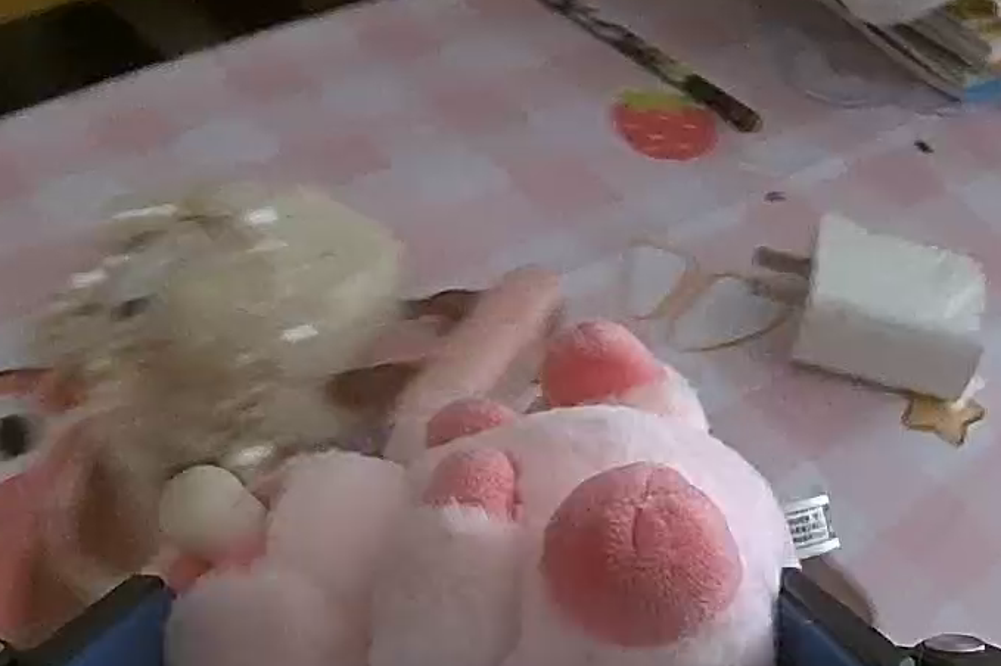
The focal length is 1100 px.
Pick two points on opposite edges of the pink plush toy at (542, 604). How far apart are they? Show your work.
Physical size ≈ 7.0 cm
Edge pixels: (173, 610), (774, 601)
Size in pixels = sqrt((774 - 173)^2 + (610 - 601)^2) = 601 px
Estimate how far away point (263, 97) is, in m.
0.375
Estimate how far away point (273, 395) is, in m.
0.247
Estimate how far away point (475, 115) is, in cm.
37.0
